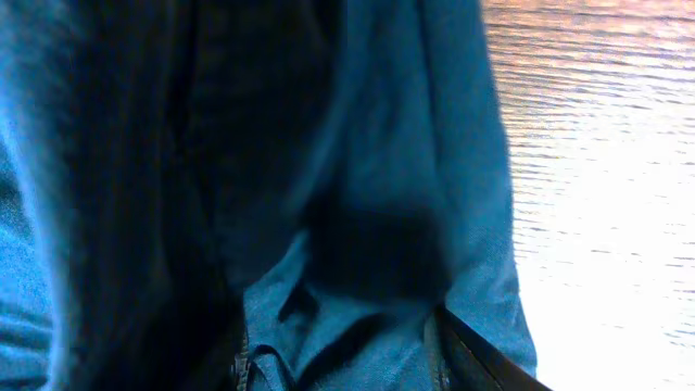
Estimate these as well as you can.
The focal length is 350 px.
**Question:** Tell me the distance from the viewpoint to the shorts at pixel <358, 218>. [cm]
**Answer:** about 10.0 centimeters

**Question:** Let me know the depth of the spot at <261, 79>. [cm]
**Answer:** about 9.2 centimeters

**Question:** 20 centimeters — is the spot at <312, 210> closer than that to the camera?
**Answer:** yes

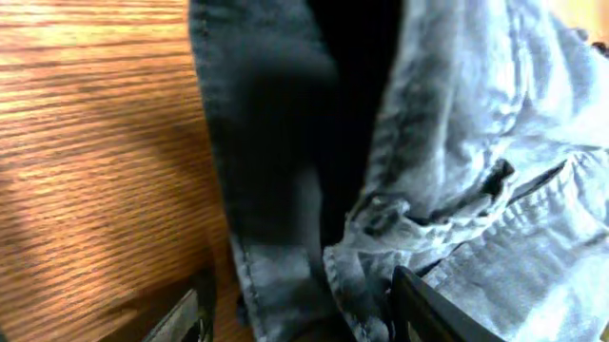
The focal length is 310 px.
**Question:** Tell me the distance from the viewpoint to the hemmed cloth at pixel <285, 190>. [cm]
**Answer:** about 10.5 centimeters

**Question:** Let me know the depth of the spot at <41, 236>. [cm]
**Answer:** about 7.2 centimeters

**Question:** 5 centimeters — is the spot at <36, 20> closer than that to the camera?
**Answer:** no

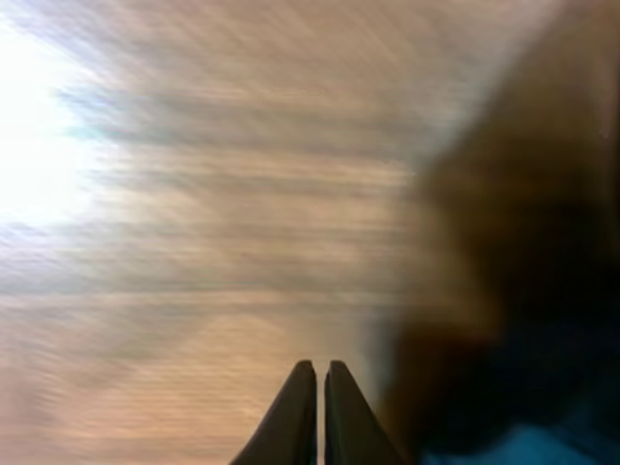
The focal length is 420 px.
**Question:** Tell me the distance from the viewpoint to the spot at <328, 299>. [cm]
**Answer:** about 13.5 centimeters

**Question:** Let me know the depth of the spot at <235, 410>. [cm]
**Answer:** about 13.9 centimeters

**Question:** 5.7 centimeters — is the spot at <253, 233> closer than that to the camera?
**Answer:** no

